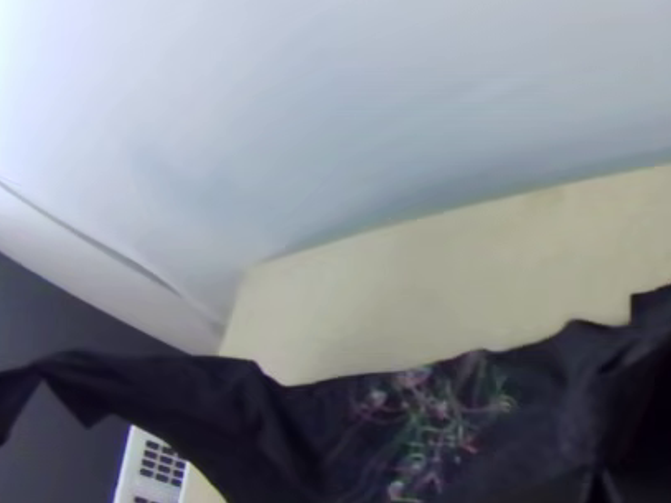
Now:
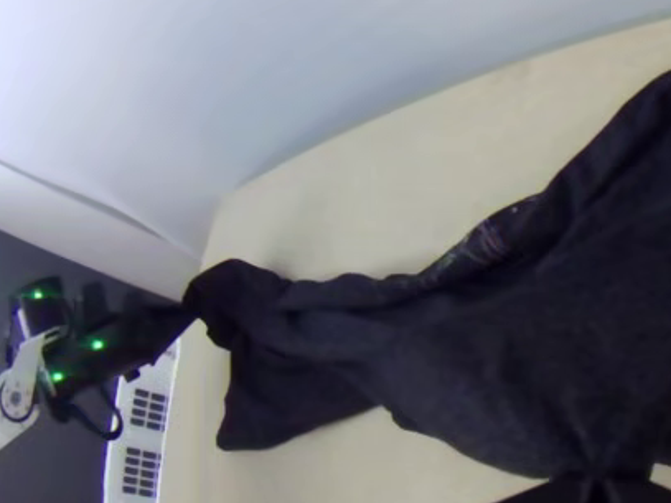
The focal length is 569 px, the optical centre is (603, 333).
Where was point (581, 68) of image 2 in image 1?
[610, 201]
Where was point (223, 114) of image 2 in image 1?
[257, 195]
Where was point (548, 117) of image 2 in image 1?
[579, 248]
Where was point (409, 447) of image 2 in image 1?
out of view
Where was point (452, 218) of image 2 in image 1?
[487, 335]
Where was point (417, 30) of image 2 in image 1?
[455, 144]
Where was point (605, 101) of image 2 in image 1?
[633, 238]
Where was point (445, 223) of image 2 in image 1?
[481, 339]
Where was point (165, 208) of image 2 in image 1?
[188, 270]
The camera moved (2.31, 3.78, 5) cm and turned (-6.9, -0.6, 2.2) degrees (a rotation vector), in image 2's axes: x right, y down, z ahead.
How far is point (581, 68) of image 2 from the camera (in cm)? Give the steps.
In image 1: (610, 201)
Lens distortion: too large to triangulate
Depth ≈ 40.8 cm
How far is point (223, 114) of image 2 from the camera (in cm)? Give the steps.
In image 1: (257, 195)
Lens distortion: too large to triangulate
Depth ≈ 55.0 cm
